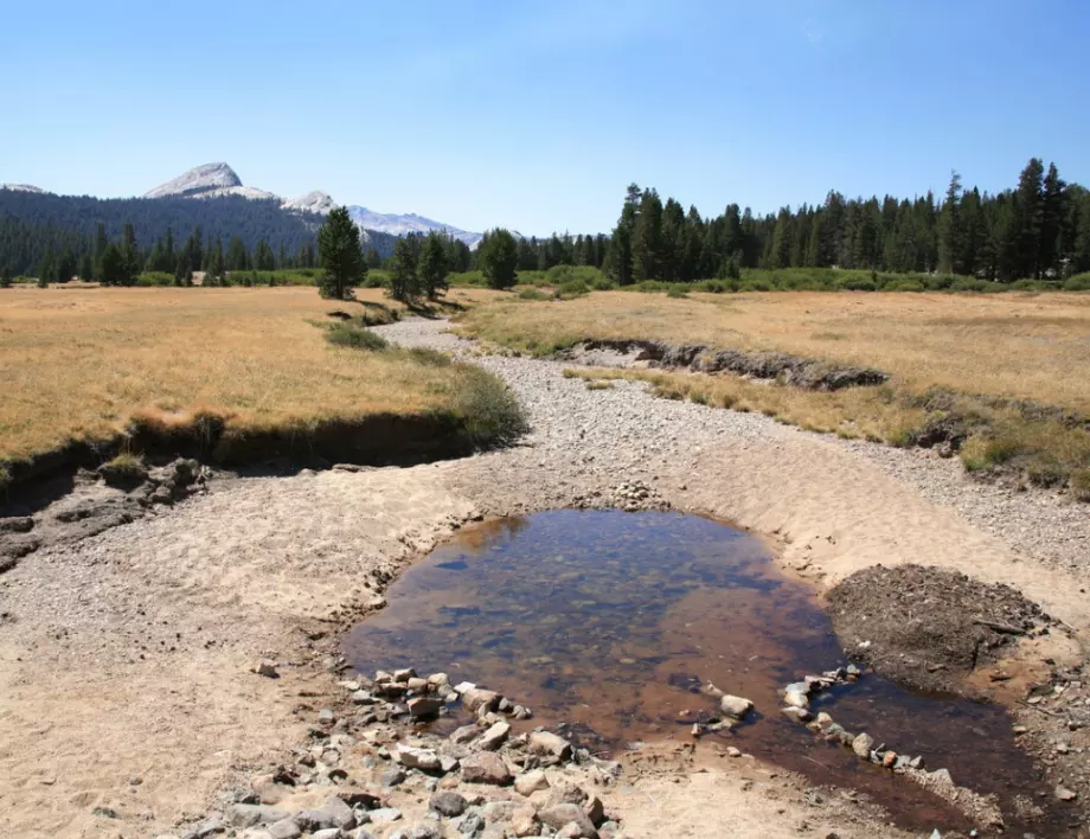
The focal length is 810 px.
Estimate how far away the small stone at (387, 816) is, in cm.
783.2
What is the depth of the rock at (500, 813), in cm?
802.0
